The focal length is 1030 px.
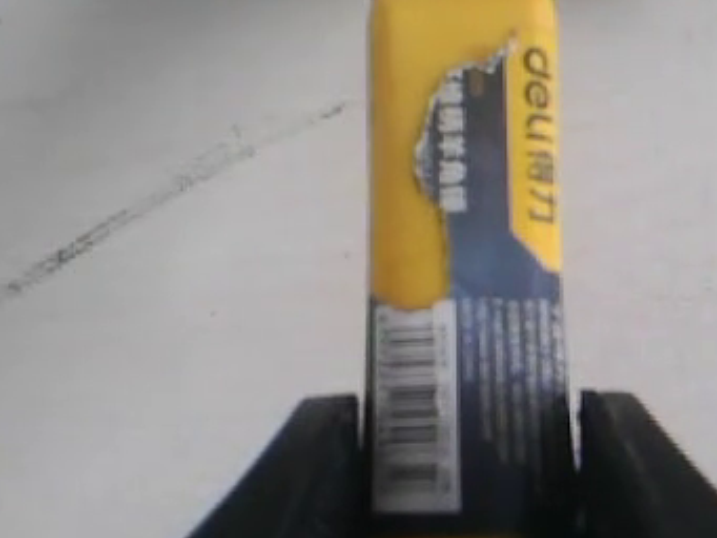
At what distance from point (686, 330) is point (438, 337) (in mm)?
87

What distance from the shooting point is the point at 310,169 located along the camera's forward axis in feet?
0.548

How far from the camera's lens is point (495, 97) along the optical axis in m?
0.103

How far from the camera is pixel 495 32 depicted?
0.104 m

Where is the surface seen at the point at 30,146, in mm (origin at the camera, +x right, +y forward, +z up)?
(-51, 168, 20)

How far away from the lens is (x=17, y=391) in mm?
177

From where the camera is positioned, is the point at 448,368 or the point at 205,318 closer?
the point at 448,368

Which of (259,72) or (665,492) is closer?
(665,492)

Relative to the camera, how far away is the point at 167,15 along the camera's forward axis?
16.3 cm

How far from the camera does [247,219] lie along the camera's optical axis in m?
0.169

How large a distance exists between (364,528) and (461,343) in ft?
0.063

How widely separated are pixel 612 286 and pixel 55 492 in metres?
0.098

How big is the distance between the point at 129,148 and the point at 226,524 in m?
0.090

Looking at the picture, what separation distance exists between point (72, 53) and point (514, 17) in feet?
0.280

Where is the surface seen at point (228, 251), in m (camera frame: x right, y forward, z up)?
(-0.021, 0.171, 0.003)

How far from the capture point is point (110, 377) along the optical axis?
176 millimetres

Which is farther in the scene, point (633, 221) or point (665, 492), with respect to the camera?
point (633, 221)

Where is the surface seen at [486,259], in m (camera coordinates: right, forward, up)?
(0.012, 0.100, 0.001)

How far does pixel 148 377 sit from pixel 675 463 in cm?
10.1

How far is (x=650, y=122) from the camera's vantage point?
163 millimetres

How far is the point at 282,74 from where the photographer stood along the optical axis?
164mm
